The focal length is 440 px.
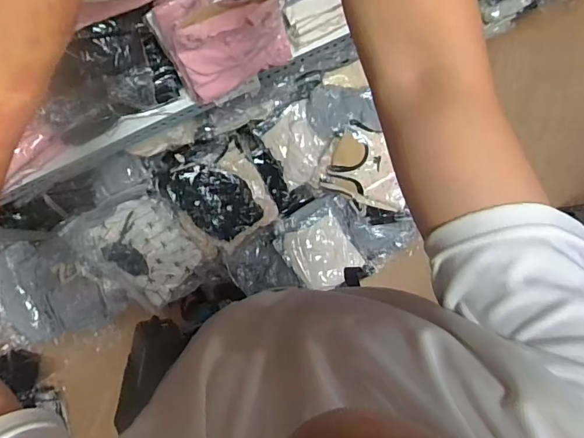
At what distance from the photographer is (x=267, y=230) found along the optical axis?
1387 millimetres

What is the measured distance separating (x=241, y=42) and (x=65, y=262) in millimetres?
763

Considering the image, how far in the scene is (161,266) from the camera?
4.032ft

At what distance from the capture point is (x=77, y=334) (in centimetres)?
119.1

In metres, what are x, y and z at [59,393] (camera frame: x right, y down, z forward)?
(-0.720, 0.540, 1.375)

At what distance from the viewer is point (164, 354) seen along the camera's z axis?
56.6cm

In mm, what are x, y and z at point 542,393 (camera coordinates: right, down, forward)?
(130, 90, 230)

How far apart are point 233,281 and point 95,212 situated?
1.428 feet

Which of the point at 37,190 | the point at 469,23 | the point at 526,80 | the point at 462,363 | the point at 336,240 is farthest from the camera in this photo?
the point at 526,80

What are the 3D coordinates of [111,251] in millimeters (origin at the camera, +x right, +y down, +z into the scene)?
(-481, 87, 1181)

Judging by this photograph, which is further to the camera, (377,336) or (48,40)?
(377,336)

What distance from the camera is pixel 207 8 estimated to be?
66.5 cm

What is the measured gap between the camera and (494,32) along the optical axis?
4.967 feet

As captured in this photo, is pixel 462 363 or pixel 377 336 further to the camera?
pixel 377 336

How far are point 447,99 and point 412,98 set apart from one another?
0.90 inches

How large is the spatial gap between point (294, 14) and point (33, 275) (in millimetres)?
934

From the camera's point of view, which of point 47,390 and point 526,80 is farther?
point 526,80

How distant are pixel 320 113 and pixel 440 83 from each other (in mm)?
1020

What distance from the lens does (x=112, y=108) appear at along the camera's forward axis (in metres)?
0.810

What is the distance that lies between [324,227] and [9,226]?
0.855 meters

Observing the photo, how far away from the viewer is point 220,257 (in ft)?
4.421

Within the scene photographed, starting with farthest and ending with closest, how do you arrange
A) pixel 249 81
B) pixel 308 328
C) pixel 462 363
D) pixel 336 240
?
pixel 336 240
pixel 249 81
pixel 308 328
pixel 462 363

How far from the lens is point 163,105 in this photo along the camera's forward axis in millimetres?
873
